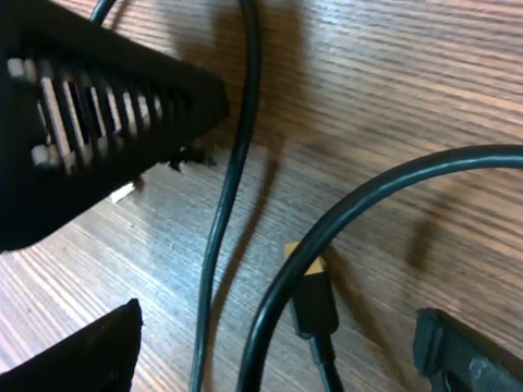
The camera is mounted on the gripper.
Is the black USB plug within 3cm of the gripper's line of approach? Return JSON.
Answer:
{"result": true}
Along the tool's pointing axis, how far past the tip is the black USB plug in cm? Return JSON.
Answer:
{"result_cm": 1.7}
